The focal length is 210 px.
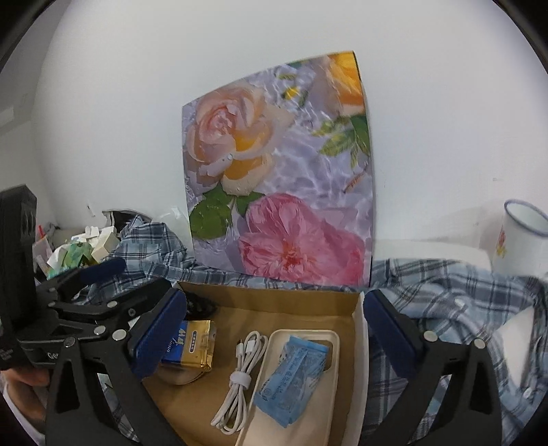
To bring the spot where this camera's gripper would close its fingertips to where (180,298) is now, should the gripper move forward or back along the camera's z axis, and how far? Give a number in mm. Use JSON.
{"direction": "back", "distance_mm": 29}

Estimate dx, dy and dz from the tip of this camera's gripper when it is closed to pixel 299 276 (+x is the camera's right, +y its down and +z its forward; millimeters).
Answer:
(34, 26, 148)

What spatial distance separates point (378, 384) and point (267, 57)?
430 mm

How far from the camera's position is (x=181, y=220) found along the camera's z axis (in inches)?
18.42

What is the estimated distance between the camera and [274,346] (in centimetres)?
19.4

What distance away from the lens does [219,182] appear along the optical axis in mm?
304

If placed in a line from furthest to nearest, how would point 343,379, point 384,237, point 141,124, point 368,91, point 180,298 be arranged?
point 141,124 > point 384,237 > point 368,91 > point 343,379 > point 180,298

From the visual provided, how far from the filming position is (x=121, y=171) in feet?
1.628

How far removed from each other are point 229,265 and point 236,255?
0.081 ft

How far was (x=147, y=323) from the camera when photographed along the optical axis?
0.234ft

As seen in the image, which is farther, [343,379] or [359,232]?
[359,232]

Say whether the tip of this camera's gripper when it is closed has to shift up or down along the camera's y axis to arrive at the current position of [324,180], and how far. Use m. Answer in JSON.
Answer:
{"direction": "up", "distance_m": 0.093}

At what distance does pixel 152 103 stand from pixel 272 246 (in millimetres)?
409

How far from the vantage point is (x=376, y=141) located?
260 mm

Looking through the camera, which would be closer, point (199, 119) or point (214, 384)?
point (214, 384)

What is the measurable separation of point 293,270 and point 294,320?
0.246 feet

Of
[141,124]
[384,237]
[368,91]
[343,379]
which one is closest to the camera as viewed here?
[343,379]

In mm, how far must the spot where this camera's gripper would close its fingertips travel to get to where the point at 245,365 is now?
104

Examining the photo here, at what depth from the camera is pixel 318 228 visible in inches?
9.81

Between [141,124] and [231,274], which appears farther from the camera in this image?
[141,124]

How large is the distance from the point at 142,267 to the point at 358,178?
13.90 inches

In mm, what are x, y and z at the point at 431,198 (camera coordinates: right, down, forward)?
(252, -49, 264)

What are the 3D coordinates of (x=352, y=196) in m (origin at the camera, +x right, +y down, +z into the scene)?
(0.088, -0.037, 0.222)

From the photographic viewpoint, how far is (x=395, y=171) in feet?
0.890

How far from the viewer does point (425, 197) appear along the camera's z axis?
0.876 ft

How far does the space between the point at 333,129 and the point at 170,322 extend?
0.767 ft

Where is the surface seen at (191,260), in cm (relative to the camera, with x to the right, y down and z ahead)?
(-15.4, 5.7, 37.2)
